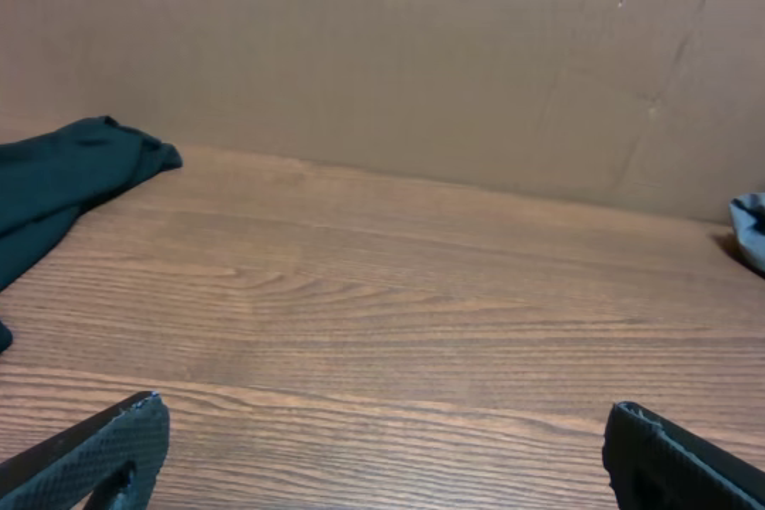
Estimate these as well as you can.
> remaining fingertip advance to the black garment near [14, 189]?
294 mm
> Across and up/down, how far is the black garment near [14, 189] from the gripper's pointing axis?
Left 313 mm, down 45 mm
